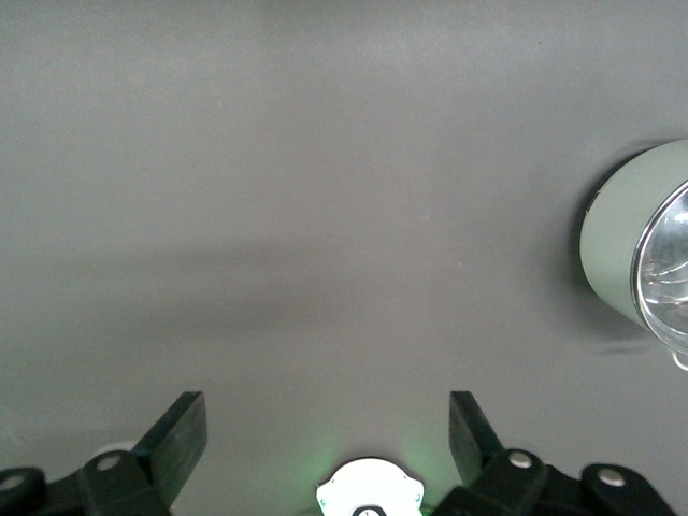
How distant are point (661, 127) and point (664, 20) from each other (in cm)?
12.4

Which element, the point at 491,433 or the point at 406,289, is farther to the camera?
the point at 406,289

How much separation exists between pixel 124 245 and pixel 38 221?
0.385 feet

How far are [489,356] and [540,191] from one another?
25.7 centimetres

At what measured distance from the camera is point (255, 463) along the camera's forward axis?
703 mm

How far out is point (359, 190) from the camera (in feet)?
1.824

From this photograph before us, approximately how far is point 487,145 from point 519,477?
506 millimetres

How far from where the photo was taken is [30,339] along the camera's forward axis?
62.1 cm

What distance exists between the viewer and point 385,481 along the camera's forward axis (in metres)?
0.686

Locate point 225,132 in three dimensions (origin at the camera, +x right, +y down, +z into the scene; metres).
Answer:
(-0.155, -0.162, 0.530)

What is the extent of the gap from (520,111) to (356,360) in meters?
0.417

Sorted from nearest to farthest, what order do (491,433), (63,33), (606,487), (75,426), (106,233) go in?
(606,487), (491,433), (63,33), (106,233), (75,426)

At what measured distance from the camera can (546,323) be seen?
2.047 feet

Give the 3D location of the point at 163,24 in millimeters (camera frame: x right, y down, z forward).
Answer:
(-217, -280, 489)

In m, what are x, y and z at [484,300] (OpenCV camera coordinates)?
(0.202, 0.060, 0.610)

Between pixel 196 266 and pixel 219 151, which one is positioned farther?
pixel 196 266

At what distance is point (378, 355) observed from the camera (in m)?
0.637

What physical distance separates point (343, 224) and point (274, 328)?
18.9 centimetres

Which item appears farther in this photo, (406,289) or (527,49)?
(406,289)

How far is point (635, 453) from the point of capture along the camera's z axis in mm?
703

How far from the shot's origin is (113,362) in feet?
2.088

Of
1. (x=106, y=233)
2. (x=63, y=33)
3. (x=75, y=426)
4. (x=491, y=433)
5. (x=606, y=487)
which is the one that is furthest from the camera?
(x=75, y=426)

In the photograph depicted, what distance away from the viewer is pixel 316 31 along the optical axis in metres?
0.495
